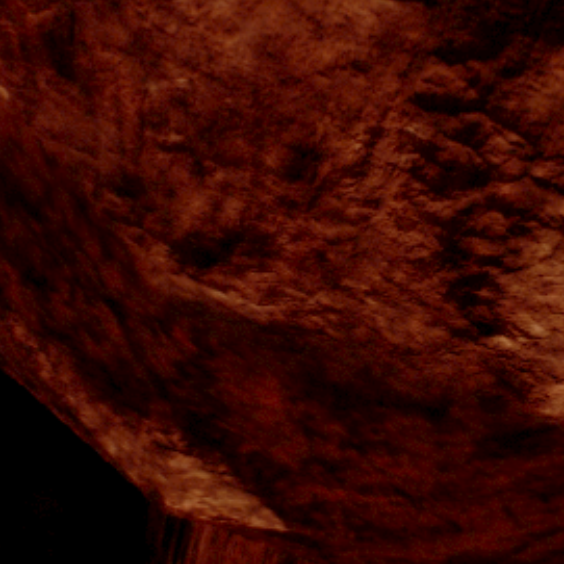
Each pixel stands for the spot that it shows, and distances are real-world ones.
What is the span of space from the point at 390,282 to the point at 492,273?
0.22m

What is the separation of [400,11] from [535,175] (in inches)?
13.8

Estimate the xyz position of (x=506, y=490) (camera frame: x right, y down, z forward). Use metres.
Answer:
(0.65, 0.60, 1.79)

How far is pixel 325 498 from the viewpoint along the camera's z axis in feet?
8.31

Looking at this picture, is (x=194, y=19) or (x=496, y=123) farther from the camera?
(x=194, y=19)

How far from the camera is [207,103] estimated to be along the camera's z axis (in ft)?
4.49

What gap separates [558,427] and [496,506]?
614mm

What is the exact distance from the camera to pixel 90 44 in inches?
57.4

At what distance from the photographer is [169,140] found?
4.84ft

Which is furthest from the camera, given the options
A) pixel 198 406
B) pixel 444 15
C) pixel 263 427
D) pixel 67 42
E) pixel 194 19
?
pixel 198 406

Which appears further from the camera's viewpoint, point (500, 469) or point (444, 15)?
point (500, 469)

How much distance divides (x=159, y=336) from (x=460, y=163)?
3.92ft

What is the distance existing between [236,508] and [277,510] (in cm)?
18

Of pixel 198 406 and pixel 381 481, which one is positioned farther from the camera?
pixel 198 406

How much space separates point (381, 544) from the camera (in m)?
2.68

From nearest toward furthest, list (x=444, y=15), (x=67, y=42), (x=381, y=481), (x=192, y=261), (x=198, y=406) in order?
(x=444, y=15) < (x=67, y=42) < (x=192, y=261) < (x=381, y=481) < (x=198, y=406)

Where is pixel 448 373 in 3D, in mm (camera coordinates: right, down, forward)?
(380, 209, 1451)

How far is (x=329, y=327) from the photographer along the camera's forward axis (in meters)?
1.56

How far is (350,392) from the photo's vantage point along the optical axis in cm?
173

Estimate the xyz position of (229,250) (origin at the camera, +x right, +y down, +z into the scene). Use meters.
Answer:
(-0.11, -0.06, 1.58)

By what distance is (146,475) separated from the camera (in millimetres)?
2845

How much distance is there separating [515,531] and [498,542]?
0.34ft

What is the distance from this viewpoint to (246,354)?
1.87 m
